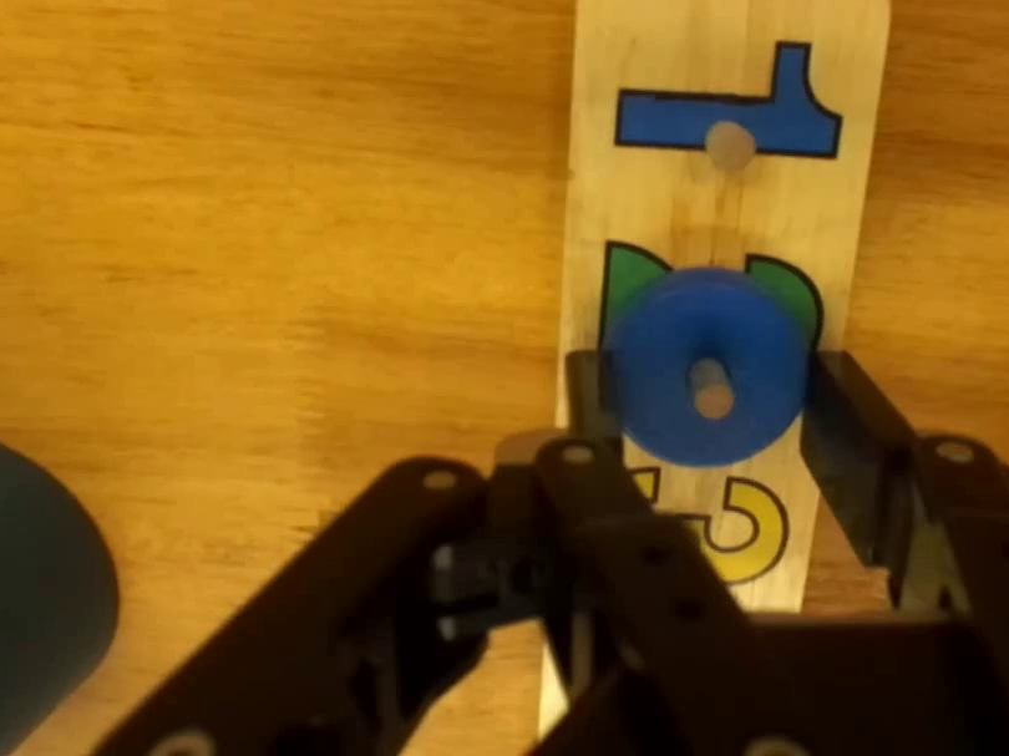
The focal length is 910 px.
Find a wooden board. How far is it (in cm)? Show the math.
Position in the image: (674, 37)
Opposite edges: (569, 166), (865, 181)
Apparent size = sqrt((865 - 569)^2 + (181 - 166)^2) = 296 px
Physical size: about 5.6 cm
Depth = focal length * physical size / apparent size = 910 * 5.6 / 296 = 17.2 cm
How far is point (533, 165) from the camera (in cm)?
18.2
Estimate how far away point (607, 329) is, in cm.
18.4
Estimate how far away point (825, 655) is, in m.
0.09
